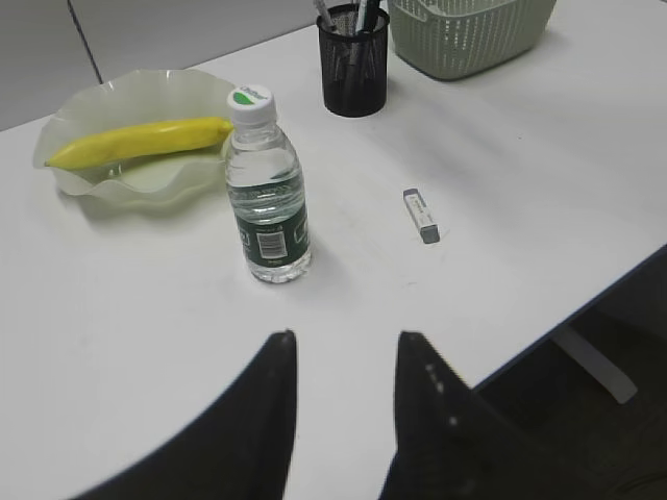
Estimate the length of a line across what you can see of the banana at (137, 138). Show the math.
Real size ≈ 3.3 cm
Edge pixels: (135, 125), (140, 156)
Size in pixels = √((140 − 135)² + (156 − 125)²) = 31 px
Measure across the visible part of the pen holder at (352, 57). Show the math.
Real size ≈ 7.3 cm
Edge pixels: (321, 60), (386, 60)
Size in pixels = 386 − 321 = 65 px
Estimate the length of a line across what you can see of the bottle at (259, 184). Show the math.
Real size ≈ 5.6 cm
Edge pixels: (227, 188), (302, 179)
Size in pixels = √((302 − 227)² + (188 − 179)²) = 76 px
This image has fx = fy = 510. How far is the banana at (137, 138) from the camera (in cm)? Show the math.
Depth = focal length × real size / size in pixels = 510 × 3.3 / 31 = 54.3 cm
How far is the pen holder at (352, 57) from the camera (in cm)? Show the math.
Depth = focal length × real size / size in pixels = 510 × 7.3 / 65 = 57.3 cm
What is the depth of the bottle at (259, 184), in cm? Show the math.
Depth = focal length × real size / size in pixels = 510 × 5.6 / 76 = 37.6 cm
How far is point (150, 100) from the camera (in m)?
0.598
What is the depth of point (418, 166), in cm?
54.5
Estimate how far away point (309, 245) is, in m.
0.444
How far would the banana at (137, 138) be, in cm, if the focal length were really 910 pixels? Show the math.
Depth = focal length × real size / size in pixels = 910 × 3.3 / 31 = 96.9 cm
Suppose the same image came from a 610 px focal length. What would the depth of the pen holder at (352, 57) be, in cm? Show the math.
Depth = focal length × real size / size in pixels = 610 × 7.3 / 65 = 68.5 cm
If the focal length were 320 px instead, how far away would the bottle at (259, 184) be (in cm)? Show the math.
Depth = focal length × real size / size in pixels = 320 × 5.6 / 76 = 23.6 cm
